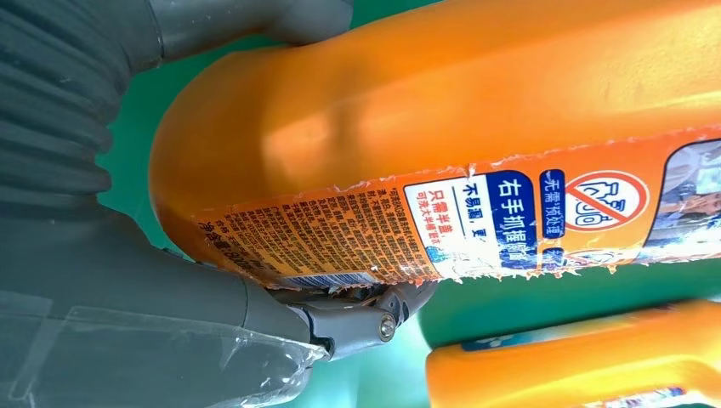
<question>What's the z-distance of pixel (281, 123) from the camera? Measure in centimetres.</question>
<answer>~9.7 centimetres</answer>
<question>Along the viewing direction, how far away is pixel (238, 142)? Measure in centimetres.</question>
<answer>~10.1 centimetres</answer>
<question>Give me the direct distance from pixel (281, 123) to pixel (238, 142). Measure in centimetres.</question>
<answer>~1.4 centimetres</answer>
